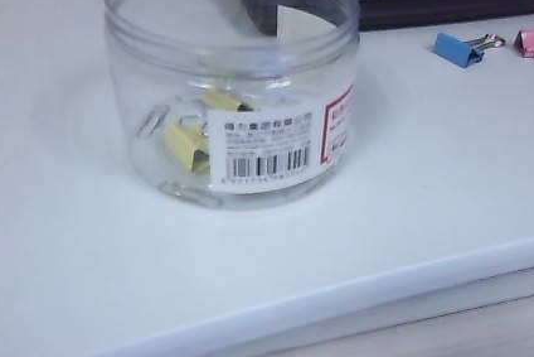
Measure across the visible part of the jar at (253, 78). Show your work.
Actual size ~ 9.4 cm
Edges: (111, 78), (354, 78)
Apparent size = 354 - 111 = 243 px
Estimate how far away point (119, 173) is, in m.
0.246
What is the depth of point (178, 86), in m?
0.199
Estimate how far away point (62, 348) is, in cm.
18.2
